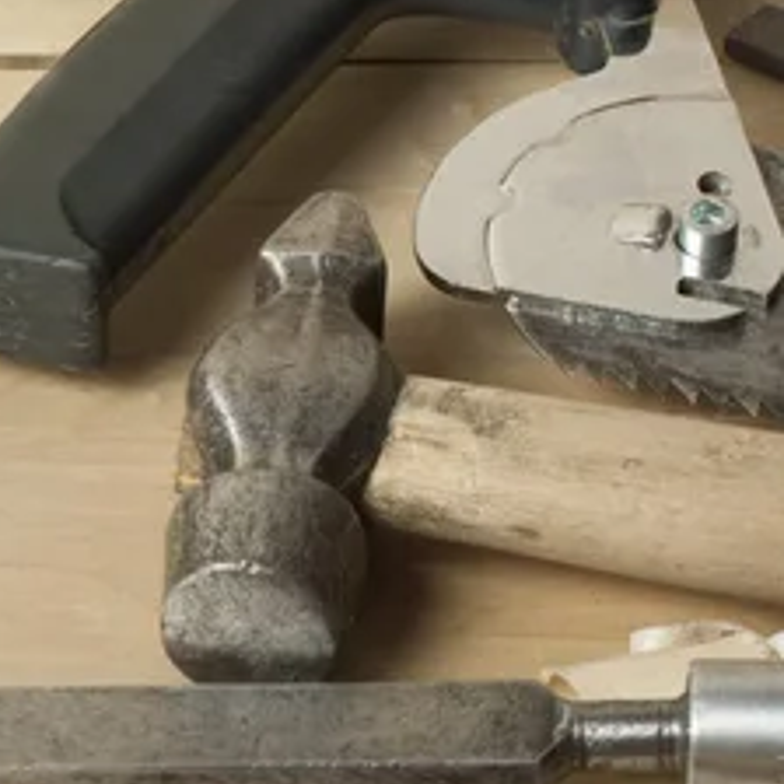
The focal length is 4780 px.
> Planning a pinch grasp on the hammer head: how wide is it? Give it in centimeters.
2.6 centimetres
> Can you estimate how far the hammer head at pixel (x=281, y=460) is from the chisel blade at pixel (x=232, y=740)? Give it in centimeters.
4.4 centimetres
> Please tell me the depth of the chisel blade as seen from the camera. Give it in centimeters.
64.5 centimetres
> Estimate the distance between the camera and the hammer head. Give it in centimeters.
66.7 centimetres
